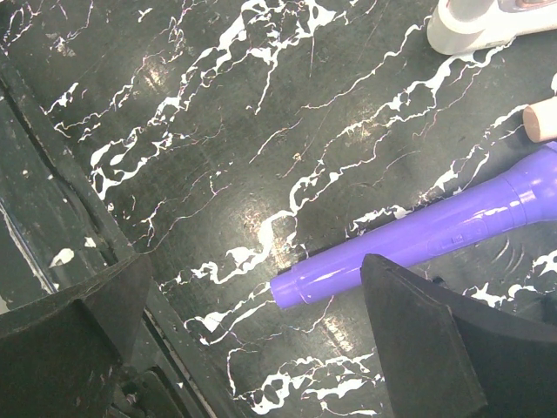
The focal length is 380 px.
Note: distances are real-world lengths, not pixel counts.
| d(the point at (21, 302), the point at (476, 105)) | 43.1 cm. |
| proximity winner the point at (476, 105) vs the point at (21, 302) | The point at (476, 105). |
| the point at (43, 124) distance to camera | 34.4 cm. |
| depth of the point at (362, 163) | 28.8 cm. |
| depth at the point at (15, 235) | 35.1 cm. |
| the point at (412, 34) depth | 27.9 cm. |
